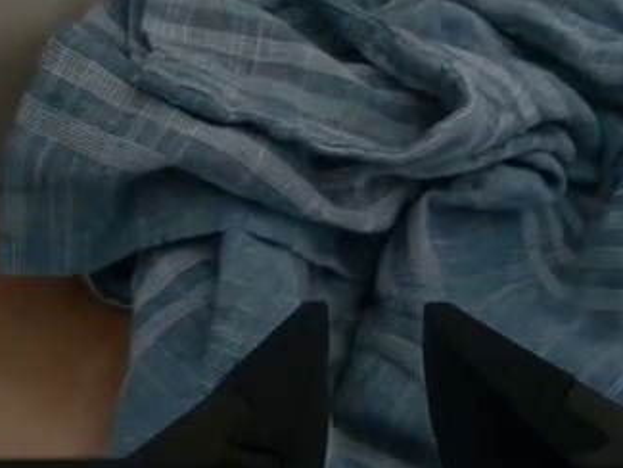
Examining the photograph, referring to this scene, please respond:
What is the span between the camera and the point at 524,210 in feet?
0.816

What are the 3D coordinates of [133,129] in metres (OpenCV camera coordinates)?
(-0.048, -0.028, 0.167)

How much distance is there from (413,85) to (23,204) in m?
0.130

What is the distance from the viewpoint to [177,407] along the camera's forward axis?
161 millimetres

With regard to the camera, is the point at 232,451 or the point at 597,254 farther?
the point at 597,254

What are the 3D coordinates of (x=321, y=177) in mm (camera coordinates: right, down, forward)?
(3, -17, 190)

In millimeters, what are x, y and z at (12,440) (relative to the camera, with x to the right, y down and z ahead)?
(-87, 60, 182)

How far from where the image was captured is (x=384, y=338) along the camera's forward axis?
0.212m

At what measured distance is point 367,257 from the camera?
0.752 feet

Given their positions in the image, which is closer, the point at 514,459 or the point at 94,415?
the point at 514,459

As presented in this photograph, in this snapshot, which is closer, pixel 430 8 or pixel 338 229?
pixel 338 229

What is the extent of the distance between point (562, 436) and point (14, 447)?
0.168 m

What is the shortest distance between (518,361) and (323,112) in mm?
135

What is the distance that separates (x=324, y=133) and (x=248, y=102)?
24mm

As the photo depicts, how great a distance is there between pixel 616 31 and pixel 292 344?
27.6cm

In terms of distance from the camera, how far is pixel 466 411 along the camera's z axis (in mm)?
84

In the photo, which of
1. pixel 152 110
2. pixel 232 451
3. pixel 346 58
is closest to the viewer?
pixel 232 451

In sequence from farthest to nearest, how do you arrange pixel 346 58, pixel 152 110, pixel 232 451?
pixel 346 58 → pixel 152 110 → pixel 232 451

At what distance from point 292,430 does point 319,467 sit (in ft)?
0.091

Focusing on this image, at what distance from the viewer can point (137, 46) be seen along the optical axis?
187mm

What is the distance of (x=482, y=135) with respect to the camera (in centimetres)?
20.6

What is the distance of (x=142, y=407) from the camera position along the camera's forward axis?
162mm

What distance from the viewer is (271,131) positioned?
0.579 ft
